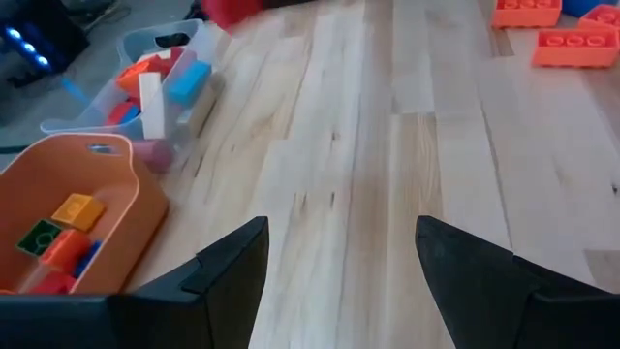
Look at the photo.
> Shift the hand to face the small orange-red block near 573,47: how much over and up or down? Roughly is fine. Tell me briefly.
The offset is 0.24 m to the right and 0.07 m up.
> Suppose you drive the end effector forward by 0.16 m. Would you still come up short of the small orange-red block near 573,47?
Yep
